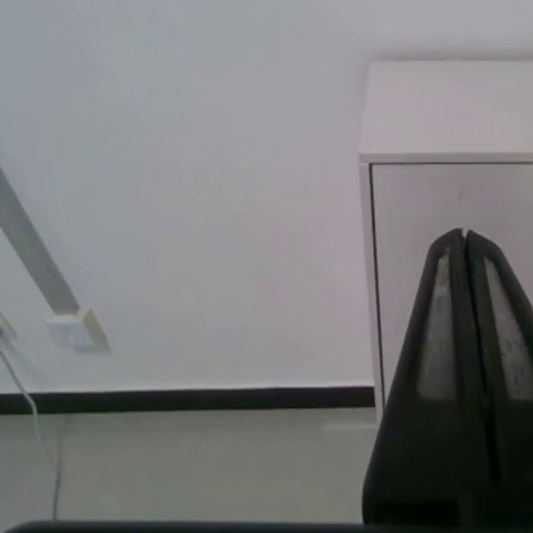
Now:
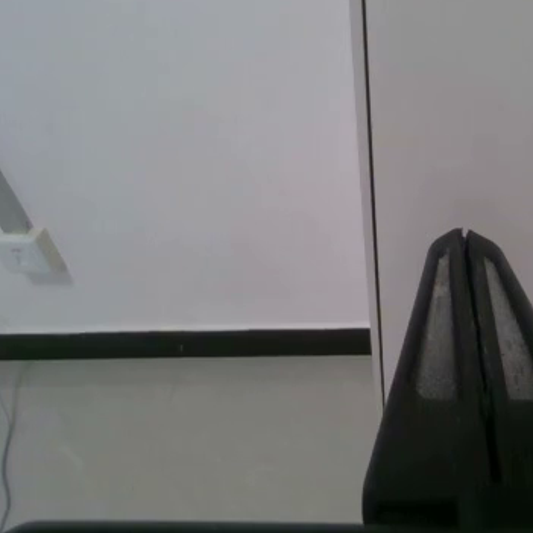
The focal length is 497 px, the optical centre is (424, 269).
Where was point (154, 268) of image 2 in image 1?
[184, 339]
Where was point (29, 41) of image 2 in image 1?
[87, 171]
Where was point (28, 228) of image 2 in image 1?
[76, 310]
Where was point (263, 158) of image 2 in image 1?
[282, 256]
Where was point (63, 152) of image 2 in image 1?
[110, 252]
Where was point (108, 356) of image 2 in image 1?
[141, 410]
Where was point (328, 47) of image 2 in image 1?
[340, 173]
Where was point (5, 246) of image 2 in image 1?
[56, 326]
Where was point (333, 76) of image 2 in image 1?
[344, 194]
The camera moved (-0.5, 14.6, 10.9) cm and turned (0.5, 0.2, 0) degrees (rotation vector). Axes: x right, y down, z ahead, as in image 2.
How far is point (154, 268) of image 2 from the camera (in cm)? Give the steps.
In image 1: (184, 339)
Lens distortion: small
Without the rotation = (184, 339) rotated by (-0.5, -0.2, 0) degrees = (182, 344)
Disparity in y = 344 − 268 = 76 px
Pixels from centre = 344 − 269 = 75 px
Depth = (focal length × move down − pixels from centre × move ahead) / disparity = (497 × 14.6 − 75 × 10.9) / 76 = (7256.2 − 817.5) / 76 = 6438.7 / 76 = 84.7 cm
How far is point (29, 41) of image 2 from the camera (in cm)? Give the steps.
In image 1: (87, 171)
Lens distortion: small
Without the rotation = (87, 171) rotated by (-0.5, -0.2, 0) degrees = (85, 175)
Disparity in y = 175 − 41 = 134 px
Pixels from centre = 175 − 269 = -94 px
Depth = (focal length × move down − pixels from centre × move ahead) / disparity = (497 × 14.6 − (-94) × 10.9) / 134 = (7256.2 − (-1024.6)) / 134 = 8280.8 / 134 = 61.8 cm
